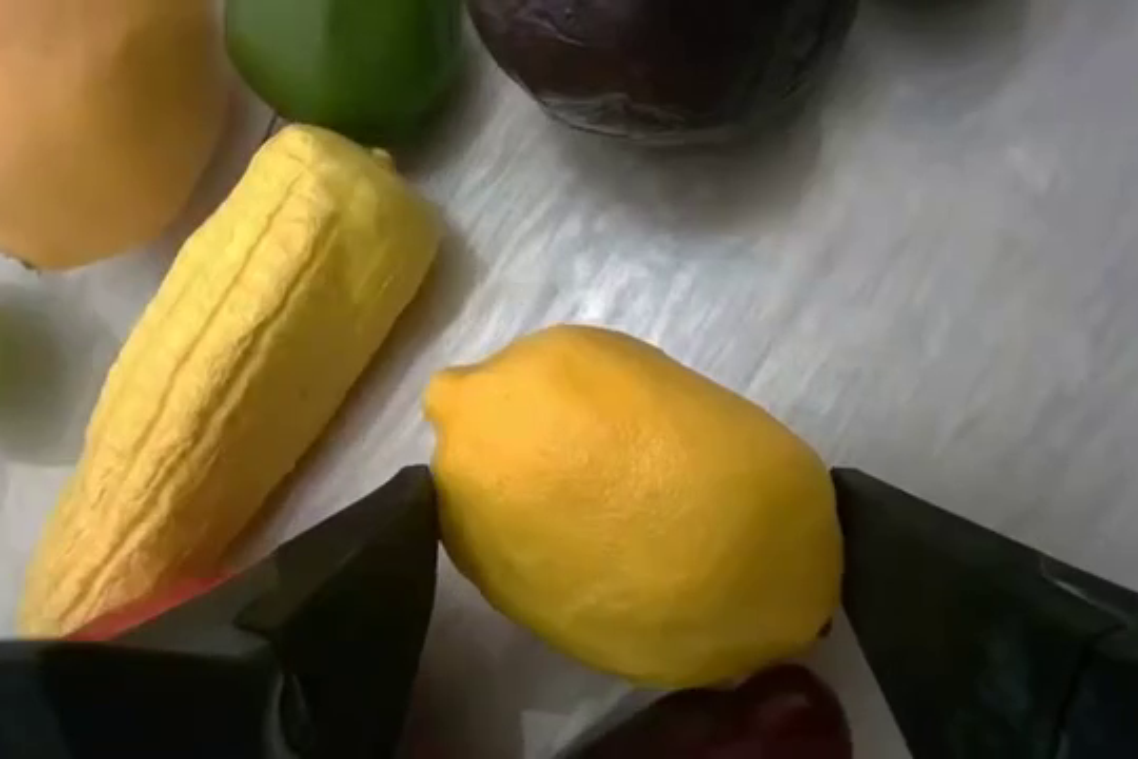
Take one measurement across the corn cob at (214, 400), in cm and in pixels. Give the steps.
Real size ≈ 3.8 cm
Edges: (127, 341), (299, 458)
Size in the image = √((299 − 127)² + (458 − 341)²) = 208 px
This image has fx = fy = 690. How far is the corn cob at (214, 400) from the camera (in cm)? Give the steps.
Depth = focal length × real size / size in the image = 690 × 3.8 / 208 = 12.6 cm
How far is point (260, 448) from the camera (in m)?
0.13
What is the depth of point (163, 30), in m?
0.14
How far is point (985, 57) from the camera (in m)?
0.14
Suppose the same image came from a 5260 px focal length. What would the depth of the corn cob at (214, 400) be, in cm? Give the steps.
Depth = focal length × real size / size in the image = 5260 × 3.8 / 208 = 96.1 cm
